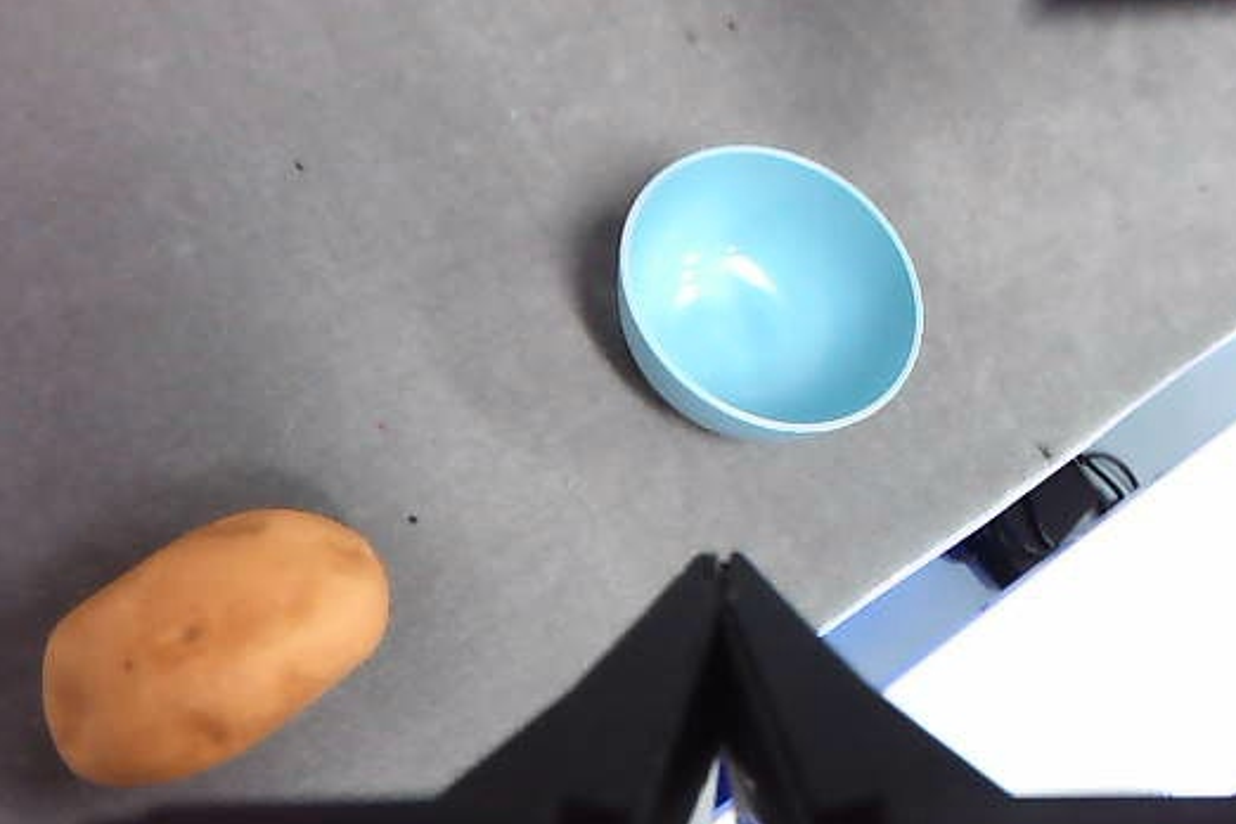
The breadth of the potato is about 6.1cm.
Between the potato and the empty blue bowl, the more distant from the lens is the empty blue bowl.
